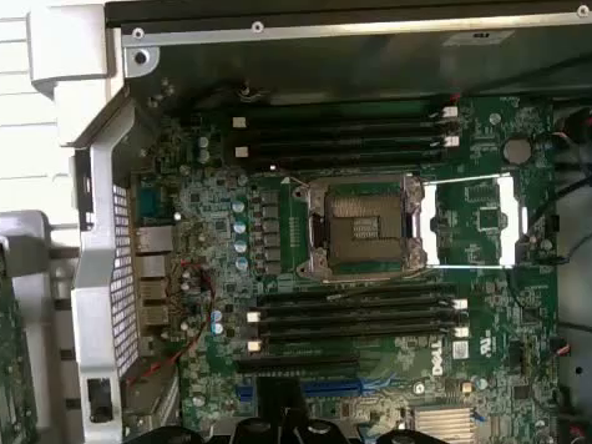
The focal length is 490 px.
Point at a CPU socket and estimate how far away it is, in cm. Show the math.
Pixel: (360, 222)
Opposite edges: (307, 231), (414, 225)
Span in the image = √((414 − 307)² + (231 − 225)²) = 107 px
Actual span ≈ 7.7 cm
Depth = focal length × actual span / span in the image = 490 × 7.7 / 107 = 35.3 cm
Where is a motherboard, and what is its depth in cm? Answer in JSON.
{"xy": [344, 247], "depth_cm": 35.4}
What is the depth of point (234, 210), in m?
0.349
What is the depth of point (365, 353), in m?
0.361
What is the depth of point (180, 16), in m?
0.201
